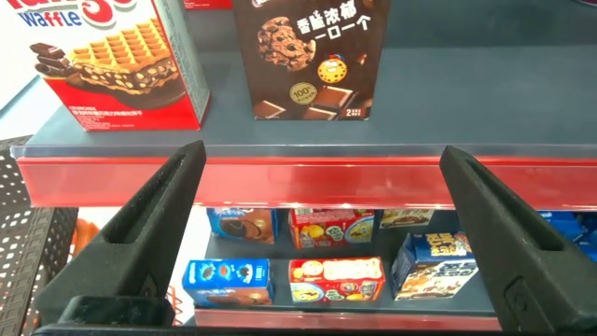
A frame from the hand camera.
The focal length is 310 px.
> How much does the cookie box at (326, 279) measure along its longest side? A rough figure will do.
0.15m
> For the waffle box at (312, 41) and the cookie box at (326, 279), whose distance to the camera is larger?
the cookie box
